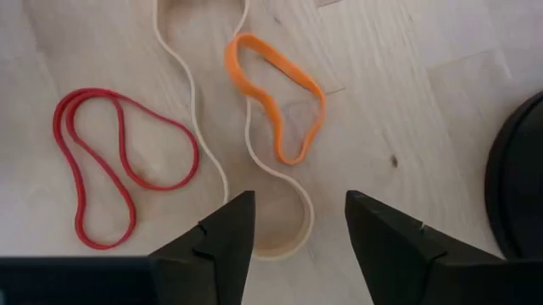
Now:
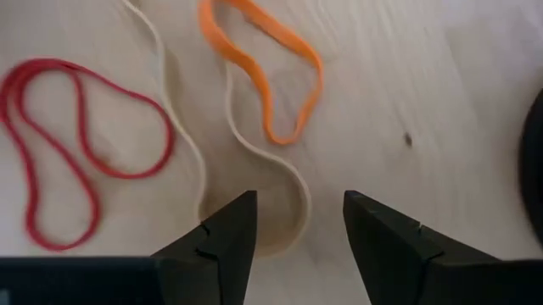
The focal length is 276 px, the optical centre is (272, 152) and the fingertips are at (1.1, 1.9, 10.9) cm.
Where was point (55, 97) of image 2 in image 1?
[100, 120]
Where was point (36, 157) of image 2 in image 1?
[83, 171]
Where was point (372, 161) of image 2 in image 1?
[364, 178]
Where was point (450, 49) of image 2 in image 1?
[432, 85]
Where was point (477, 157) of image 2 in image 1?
[451, 177]
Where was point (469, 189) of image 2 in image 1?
[444, 203]
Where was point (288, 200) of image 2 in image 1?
[294, 209]
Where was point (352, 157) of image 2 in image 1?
[348, 175]
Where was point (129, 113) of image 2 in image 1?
[162, 135]
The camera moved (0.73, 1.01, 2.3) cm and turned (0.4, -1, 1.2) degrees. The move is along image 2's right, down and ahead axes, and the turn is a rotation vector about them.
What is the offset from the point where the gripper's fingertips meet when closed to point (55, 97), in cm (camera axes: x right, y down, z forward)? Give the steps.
Match in image 1: (100, 120)
Lens distortion: small
Corrected for the turn = (100, 120) rotated by (-0.4, 1, -1.2) degrees = (106, 126)
Disparity in x = 106 - 55 = 51 px
Pixels from centre = 106 - 272 = -166 px
Depth = (focal length * move right - pixels from centre * move ahead) / disparity = (276 * 0.73 - (-166) * 2.3) / 51 = (201.48 - (-381.8)) / 51 = 583.28 / 51 = 11.4 cm
Right of the camera = (x - centre x) * depth / focal length = (55 - 272) * 11.4 / 276 = -9.0 cm
Down from the camera = (y - centre y) * depth / focal length = (97 - 152) * 11.4 / 276 = -2.3 cm
Offset = (right, down, depth) - fingertips = (-9.0, -2.3, 11.4) - (1.1, 1.9, 10.9) = (-10.1, -4.2, 0.5) cm
Between the fingers? no
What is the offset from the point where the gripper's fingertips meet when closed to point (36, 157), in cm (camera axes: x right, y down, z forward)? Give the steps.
Match in image 1: (83, 171)
Lens distortion: small
Corrected for the turn = (83, 171) rotated by (-0.4, 1, -1.2) degrees = (90, 177)
Disparity in x = 90 - 36 = 54 px
Pixels from centre = 90 - 272 = -182 px
Depth = (focal length * move right - pixels from centre * move ahead) / disparity = (276 * 0.73 - (-182) * 2.3) / 54 = (201.48 - (-418.6)) / 54 = 620.08 / 54 = 11.5 cm
Right of the camera ≈ -10.0 cm
Down from the camera ≈ 0.2 cm
Offset = (right, down, depth) - fingertips = (-10.0, 0.2, 11.5) - (1.1, 1.9, 10.9) = (-11.1, -1.7, 0.6) cm
Between the fingers? no
